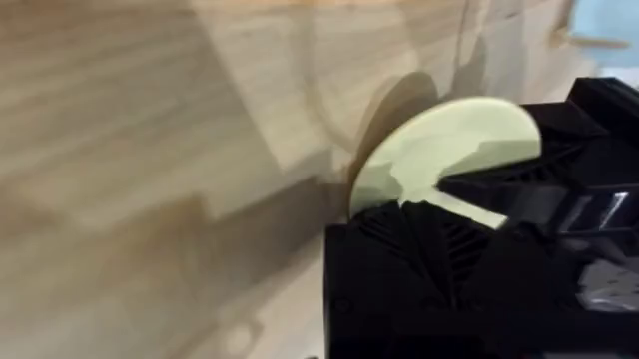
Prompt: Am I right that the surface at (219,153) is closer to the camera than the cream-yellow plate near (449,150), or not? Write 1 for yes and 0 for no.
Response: 1

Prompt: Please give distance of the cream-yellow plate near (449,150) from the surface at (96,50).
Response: I'd say 168 mm.

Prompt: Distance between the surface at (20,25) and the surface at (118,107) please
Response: Looks like 25 mm.

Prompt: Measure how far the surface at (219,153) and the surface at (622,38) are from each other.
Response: Around 469 mm.

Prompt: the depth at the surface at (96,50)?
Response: It's roughly 82 mm from the lens.

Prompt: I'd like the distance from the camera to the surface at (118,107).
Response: Around 91 mm.

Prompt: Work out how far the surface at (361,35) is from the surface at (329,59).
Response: About 21 mm.

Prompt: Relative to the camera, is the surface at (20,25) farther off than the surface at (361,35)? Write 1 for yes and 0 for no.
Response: 0

